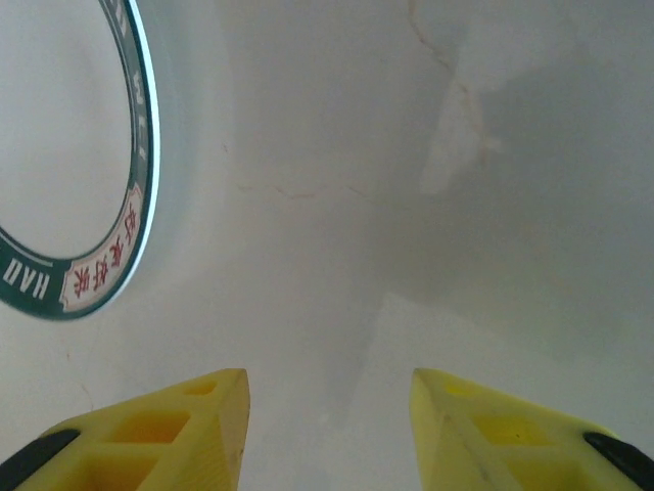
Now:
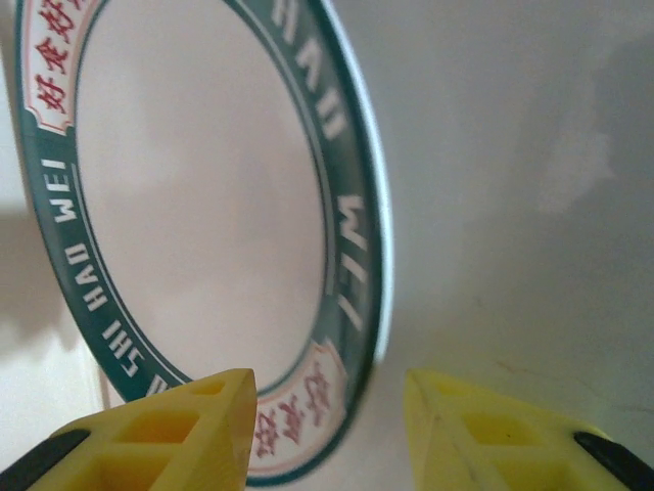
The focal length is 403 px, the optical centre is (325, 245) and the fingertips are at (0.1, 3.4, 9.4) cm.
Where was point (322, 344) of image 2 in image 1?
[132, 189]
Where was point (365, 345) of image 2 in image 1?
[147, 168]
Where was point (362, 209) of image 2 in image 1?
[142, 79]
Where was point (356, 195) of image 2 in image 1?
[138, 70]
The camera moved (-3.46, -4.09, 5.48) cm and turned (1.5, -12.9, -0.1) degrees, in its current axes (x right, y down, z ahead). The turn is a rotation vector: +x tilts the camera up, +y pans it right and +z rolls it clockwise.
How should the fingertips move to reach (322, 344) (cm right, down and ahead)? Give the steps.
Match in image 1: (132, 189)
Lens distortion: small
Without the rotation = (132, 189) rotated by (-1.5, 12.9, 0.1) degrees = (235, 203)
Disparity in y = 203 − 344 = -141 px
Pixels from centre = 203 − 245 = -42 px
Depth = (focal length × move down − pixels from centre × move ahead) / disparity = (403 × (-4.09) − (-42) × 5.48) / (-141) = (-1648.27 − (-230.16)) / (-141) = -1418.11 / (-141) = 10.1 cm
Right of the camera = (x − centre x) × depth / focal length = (322 − 325) × 10.1 / 403 = -0.1 cm
Down from the camera = (y − centre y) × depth / focal length = (344 − 245) × 10.1 / 403 = 2.5 cm
Offset = (right, down, depth) − fingertips = (-0.1, 2.5, 10.1) − (0.1, 3.4, 9.4) = (-0.2, -0.9, 0.7) cm
Would closing now pinch that exact spot? maybe
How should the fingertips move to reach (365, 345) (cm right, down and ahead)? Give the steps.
Match in image 1: (147, 168)
Lens distortion: small
Without the rotation = (147, 168) rotated by (-1.5, 12.9, 0.1) degrees = (248, 184)
Disparity in y = 184 − 345 = -161 px
Pixels from centre = 184 − 245 = -61 px
Depth = (focal length × move down − pixels from centre × move ahead) / disparity = (403 × (-4.09) − (-61) × 5.48) / (-161) = (-1648.27 − (-334.28)) / (-161) = -1313.99 / (-161) = 8.2 cm
Right of the camera = (x − centre x) × depth / focal length = (365 − 325) × 8.2 / 403 = 0.8 cm
Down from the camera = (y − centre y) × depth / focal length = (345 − 245) × 8.2 / 403 = 2.0 cm
Offset = (right, down, depth) − fingertips = (0.8, 2.0, 8.2) − (0.1, 3.4, 9.4) = (0.7, -1.4, -1.2) cm
Would closing now pinch that exact spot? maybe
